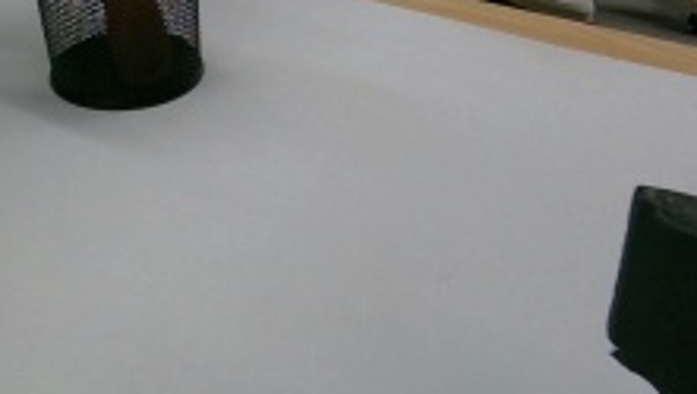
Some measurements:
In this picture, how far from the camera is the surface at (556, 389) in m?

Its depth is about 0.223m.

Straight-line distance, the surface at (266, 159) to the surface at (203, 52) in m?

My estimate is 0.116m.

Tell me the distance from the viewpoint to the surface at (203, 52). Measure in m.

The surface at (203, 52) sits about 0.389m away.

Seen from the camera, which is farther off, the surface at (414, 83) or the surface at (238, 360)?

The surface at (414, 83).

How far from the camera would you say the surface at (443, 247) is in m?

Maybe 0.270m.

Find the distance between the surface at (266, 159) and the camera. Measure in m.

About 0.307m.

